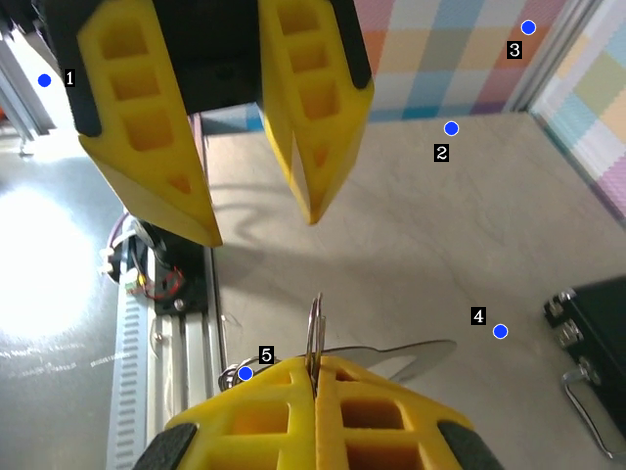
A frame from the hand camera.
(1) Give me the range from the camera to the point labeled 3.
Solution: About 29.5 inches.
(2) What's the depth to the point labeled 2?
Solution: About 31.6 inches.
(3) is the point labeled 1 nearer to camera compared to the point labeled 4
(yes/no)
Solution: No.
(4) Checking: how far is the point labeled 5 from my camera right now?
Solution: About 19.1 inches.
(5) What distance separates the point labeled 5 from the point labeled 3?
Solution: About 32.3 inches.
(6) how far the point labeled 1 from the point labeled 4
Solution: About 32.3 inches.
